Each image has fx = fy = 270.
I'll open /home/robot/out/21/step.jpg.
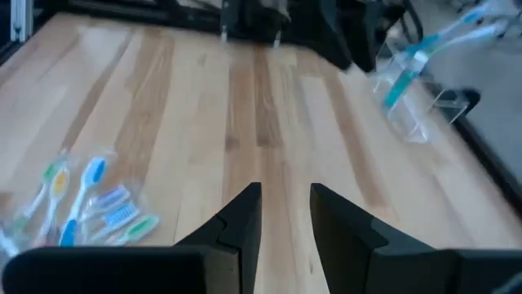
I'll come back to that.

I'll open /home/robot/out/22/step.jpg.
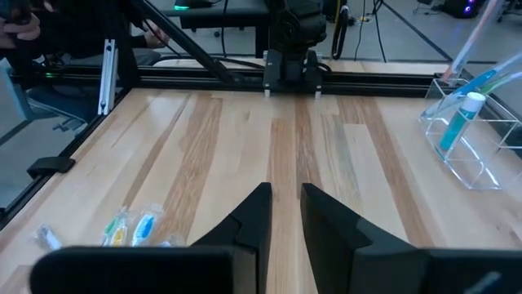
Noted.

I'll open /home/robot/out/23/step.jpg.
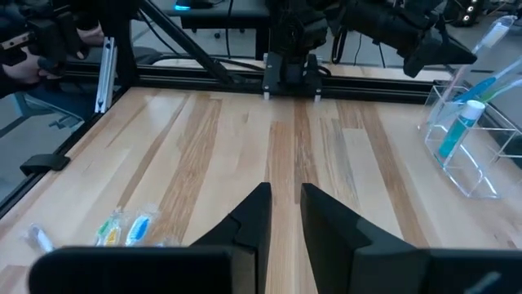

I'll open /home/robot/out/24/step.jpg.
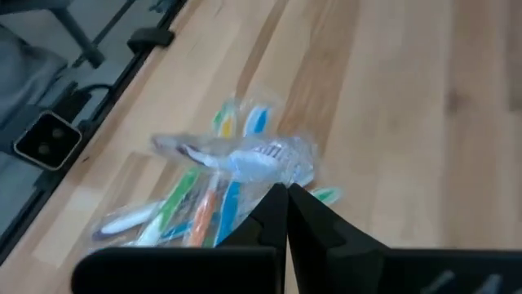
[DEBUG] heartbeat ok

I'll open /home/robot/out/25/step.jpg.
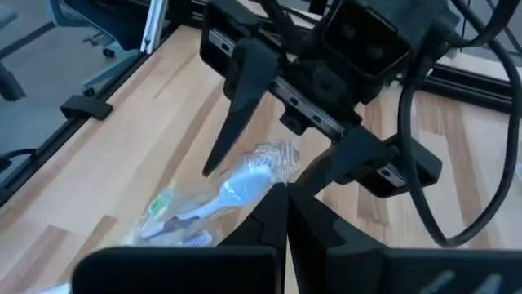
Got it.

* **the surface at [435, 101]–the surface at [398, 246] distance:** 29.6 cm
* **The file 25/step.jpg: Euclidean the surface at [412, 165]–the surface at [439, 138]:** 30.9 cm
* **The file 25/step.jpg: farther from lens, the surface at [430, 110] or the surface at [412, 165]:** the surface at [430, 110]
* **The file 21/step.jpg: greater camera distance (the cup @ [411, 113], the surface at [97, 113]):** the cup @ [411, 113]
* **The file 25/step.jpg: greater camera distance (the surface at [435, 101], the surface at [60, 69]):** the surface at [60, 69]
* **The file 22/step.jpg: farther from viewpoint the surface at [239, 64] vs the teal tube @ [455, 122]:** the surface at [239, 64]
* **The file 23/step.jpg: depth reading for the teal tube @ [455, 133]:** 40.5 cm
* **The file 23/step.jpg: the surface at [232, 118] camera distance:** 50.4 cm
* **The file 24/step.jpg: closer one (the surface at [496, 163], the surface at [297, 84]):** the surface at [496, 163]
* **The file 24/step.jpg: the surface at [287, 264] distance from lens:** 18.4 cm
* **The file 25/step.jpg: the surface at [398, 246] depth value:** 29.5 cm
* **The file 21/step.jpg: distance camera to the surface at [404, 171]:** 37.8 cm
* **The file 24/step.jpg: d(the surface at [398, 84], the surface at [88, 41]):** 81.0 cm
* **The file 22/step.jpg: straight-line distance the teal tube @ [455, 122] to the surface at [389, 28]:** 390.7 cm
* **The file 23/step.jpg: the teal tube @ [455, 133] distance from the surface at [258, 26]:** 69.9 cm
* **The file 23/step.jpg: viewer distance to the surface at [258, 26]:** 89.6 cm
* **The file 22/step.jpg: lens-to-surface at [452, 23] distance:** 378.4 cm
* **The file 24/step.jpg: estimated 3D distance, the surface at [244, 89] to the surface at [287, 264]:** 16.7 cm
